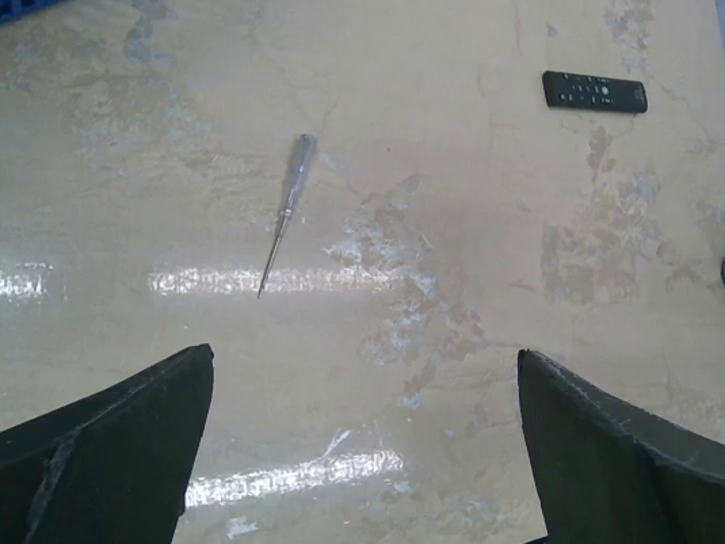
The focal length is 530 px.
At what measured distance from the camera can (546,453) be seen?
4.61 inches

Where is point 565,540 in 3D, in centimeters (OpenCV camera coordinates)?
(4.2, 5.5, 10.5)

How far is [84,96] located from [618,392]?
0.55m

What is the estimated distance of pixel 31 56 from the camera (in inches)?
14.40

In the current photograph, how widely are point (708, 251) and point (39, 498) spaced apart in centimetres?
74.2

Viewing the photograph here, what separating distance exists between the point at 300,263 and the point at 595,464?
0.34m

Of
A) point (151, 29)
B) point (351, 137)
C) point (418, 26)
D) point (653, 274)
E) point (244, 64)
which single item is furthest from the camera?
point (653, 274)

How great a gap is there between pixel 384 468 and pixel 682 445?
14.56 inches

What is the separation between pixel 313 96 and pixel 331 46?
0.173ft

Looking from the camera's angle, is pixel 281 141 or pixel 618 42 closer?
pixel 281 141

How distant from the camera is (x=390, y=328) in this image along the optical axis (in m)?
0.45

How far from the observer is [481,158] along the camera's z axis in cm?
51.1

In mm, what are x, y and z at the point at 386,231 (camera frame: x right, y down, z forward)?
(21, -35, 456)

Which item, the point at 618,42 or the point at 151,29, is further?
the point at 618,42

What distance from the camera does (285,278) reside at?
414 mm

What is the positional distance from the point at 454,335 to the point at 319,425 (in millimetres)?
144

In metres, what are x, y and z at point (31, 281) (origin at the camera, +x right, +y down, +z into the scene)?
(-0.211, 0.006, 0.347)

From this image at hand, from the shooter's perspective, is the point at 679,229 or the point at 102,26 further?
the point at 679,229

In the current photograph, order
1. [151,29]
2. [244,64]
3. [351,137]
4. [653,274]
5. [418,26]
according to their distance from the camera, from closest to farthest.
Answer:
[151,29], [244,64], [351,137], [418,26], [653,274]

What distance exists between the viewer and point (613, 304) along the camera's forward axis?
0.56 metres

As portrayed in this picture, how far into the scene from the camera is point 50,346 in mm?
346

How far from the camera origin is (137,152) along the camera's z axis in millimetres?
384

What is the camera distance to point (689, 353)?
59.5cm
